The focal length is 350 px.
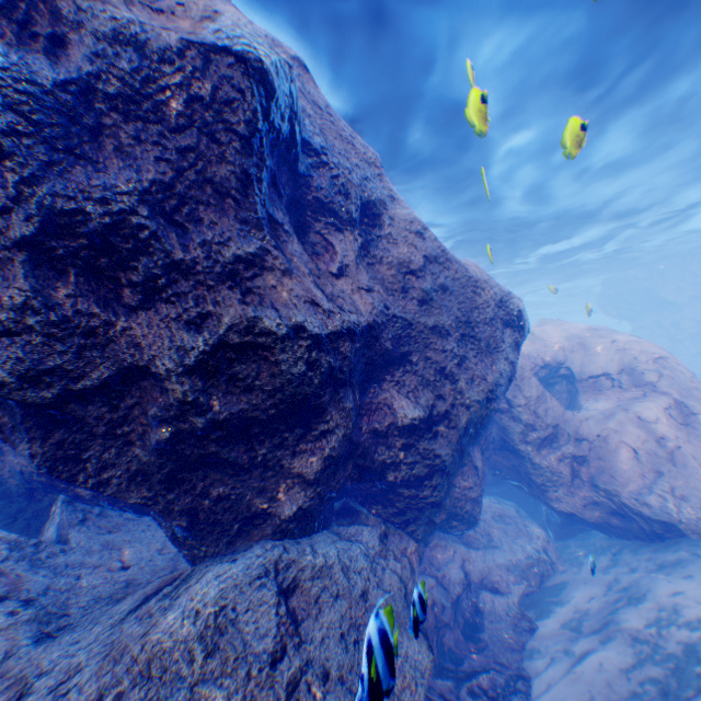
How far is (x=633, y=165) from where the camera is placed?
1391cm

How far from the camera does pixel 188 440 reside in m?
3.27

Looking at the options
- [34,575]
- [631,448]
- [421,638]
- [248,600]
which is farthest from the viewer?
[631,448]

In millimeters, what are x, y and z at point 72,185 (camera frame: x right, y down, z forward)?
(-2106, -1250, 2658)

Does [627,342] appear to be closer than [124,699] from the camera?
No

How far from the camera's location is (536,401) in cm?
834

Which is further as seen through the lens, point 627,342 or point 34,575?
point 627,342

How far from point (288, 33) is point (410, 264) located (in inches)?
235

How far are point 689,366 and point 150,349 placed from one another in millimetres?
37185

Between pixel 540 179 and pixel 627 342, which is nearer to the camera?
pixel 627 342

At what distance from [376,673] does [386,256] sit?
15.2ft

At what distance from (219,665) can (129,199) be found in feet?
12.6

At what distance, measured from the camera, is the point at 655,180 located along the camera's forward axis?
1527 cm

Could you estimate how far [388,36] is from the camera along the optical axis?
298 inches

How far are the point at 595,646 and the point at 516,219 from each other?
1713 centimetres

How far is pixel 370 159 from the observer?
5574 mm

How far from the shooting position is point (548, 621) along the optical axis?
6699 mm

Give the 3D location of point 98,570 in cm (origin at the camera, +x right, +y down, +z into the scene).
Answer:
(-295, 256, 409)

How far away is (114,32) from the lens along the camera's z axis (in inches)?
110

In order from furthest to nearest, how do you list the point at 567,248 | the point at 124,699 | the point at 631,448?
the point at 567,248
the point at 631,448
the point at 124,699

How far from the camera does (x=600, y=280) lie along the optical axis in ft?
110

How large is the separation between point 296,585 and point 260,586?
0.50 meters

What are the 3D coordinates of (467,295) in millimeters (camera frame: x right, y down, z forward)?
(2041, -968, 6133)
